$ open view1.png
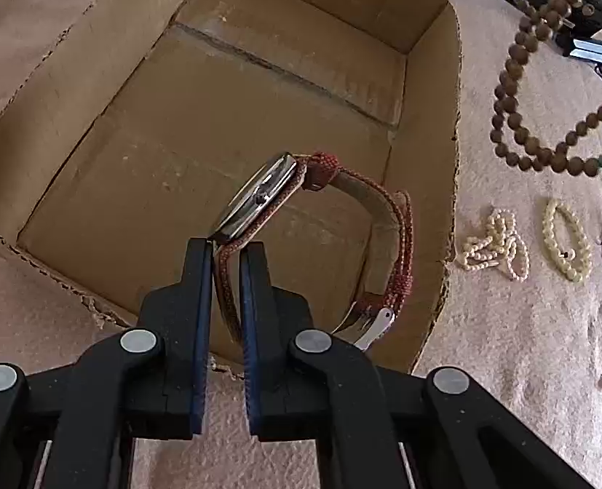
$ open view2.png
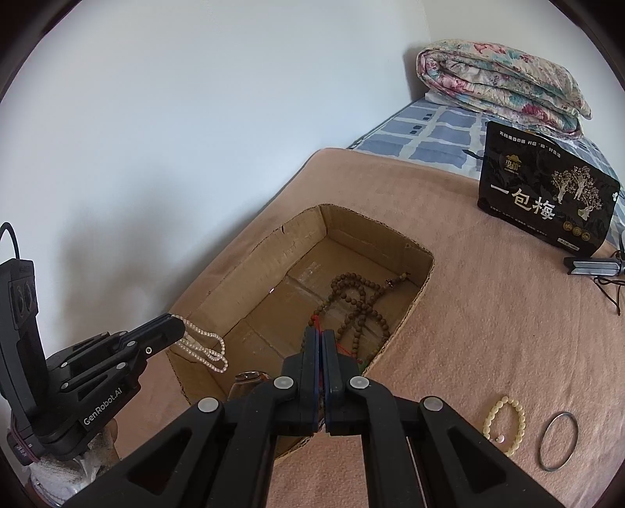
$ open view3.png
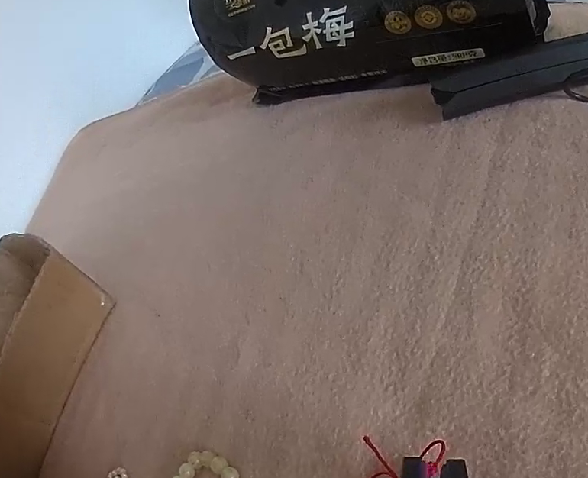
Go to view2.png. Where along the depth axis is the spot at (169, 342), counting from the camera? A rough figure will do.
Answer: 15cm
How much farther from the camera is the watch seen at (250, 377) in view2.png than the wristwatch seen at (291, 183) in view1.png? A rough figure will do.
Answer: 10cm
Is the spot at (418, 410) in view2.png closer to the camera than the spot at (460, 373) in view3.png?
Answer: yes
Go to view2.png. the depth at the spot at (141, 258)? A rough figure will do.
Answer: 29cm
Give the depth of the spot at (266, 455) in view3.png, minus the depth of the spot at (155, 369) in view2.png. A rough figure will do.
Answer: -10cm
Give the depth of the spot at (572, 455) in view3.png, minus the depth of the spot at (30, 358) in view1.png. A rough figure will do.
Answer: -5cm
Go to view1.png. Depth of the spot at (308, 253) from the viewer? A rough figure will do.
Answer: 22cm
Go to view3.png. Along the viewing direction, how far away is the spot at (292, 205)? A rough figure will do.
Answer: 27cm
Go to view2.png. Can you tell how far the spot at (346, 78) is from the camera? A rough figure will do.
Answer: 46cm
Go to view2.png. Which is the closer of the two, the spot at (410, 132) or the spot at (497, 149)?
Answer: the spot at (497, 149)
